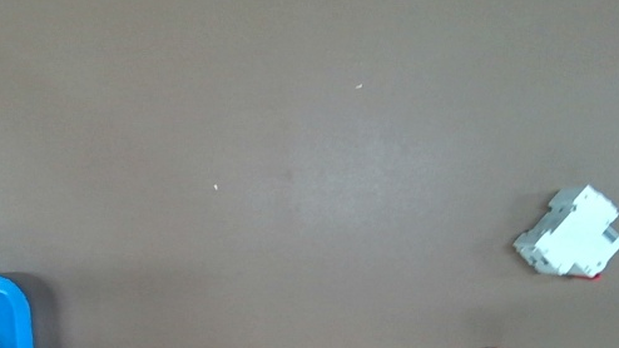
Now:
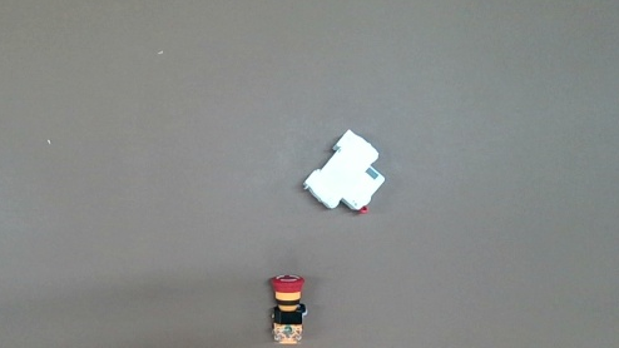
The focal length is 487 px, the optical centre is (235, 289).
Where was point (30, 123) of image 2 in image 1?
[192, 164]
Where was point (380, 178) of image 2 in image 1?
[618, 241]
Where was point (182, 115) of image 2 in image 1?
[380, 161]
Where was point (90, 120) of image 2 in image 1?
[268, 163]
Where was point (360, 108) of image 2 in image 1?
[580, 159]
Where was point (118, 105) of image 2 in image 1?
[304, 147]
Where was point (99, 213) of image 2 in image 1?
[273, 275]
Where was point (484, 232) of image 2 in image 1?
out of view
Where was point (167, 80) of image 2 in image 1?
[364, 120]
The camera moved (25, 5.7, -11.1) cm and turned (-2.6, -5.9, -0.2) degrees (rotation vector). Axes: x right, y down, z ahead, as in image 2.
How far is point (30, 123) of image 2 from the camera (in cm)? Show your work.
In image 1: (192, 164)
Lens distortion: small
With the camera's turn undone = (192, 164) rotated by (2.6, 5.9, 0.2) degrees = (243, 141)
Disparity in x = 243 − 30 = 213 px
Pixels from centre = 243 − 235 = 8 px
Depth = (focal length × move right − pixels from centre × move ahead) ÷ disparity = (487 × 25 − 8 × (-11.1)) ÷ 213 = (12175 − (-88.8)) ÷ 213 = 12263.8 ÷ 213 = 57.6 cm
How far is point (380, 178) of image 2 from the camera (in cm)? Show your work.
In image 1: (618, 241)
Lens distortion: small
With the camera's turn undone = (618, 241) rotated by (2.6, 5.9, 0.2) degrees = (710, 214)
Disparity in x = 710 − 380 = 330 px
Pixels from centre = 710 − 235 = 475 px
Depth = (focal length × move right − pixels from centre × move ahead) ÷ disparity = (487 × 25 − 475 × (-11.1)) ÷ 330 = (12175 − (-5272.5)) ÷ 330 = 17447.5 ÷ 330 = 52.9 cm
